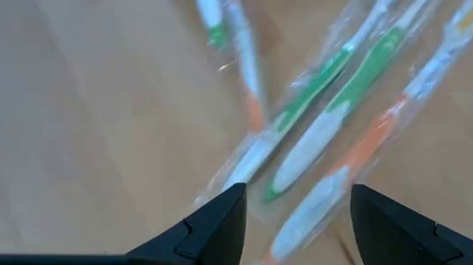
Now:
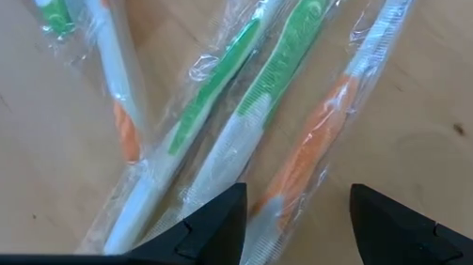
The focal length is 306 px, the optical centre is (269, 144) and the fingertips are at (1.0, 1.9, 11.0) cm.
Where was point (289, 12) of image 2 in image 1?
[369, 48]
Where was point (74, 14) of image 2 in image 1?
[231, 34]
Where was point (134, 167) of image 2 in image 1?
[252, 136]
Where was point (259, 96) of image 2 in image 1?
[342, 101]
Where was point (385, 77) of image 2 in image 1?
[432, 99]
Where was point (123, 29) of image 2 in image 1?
[256, 44]
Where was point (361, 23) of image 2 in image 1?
[420, 61]
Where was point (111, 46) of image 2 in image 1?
[246, 54]
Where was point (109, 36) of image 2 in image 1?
[246, 47]
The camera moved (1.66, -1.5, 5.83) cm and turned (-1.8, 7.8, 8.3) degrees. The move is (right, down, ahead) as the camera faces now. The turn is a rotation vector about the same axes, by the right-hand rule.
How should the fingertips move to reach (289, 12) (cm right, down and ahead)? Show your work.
Match in image 1: (369, 48)
Lens distortion: small, but there's too little parallax to triangulate reliably
Depth ≈ 11.7 cm
Right of the camera = (x - centre x) × depth / focal length = (289 - 269) × 11.7 / 306 = 0.8 cm
Down from the camera = (y - centre y) × depth / focal length = (12 - 144) × 11.7 / 306 = -5.0 cm
Offset = (right, down, depth) - fingertips = (0.8, -5.0, 11.7) - (1.0, 1.9, 11.0) = (-0.2, -6.9, 0.7) cm
Between the fingers? no
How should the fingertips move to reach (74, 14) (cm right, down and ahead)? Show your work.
Match in image 1: (231, 34)
Lens distortion: small
With the camera's turn undone = (231, 34) rotated by (1.8, -7.8, -8.3) degrees = (170, 30)
Disparity in x = 170 - 74 = 96 px
Pixels from centre = 170 - 269 = -99 px
Depth = (focal length × move right - pixels from centre × move ahead) / disparity = (306 × 1.66 - (-99) × 5.83) / 96 = (507.96 - (-577.17)) / 96 = 1085.13 / 96 = 11.3 cm
Right of the camera ≈ -7.4 cm
Down from the camera ≈ -4.8 cm
Offset = (right, down, depth) - fingertips = (-7.4, -4.8, 11.3) - (1.0, 1.9, 11.0) = (-8.4, -6.7, 0.3) cm
Between the fingers? no
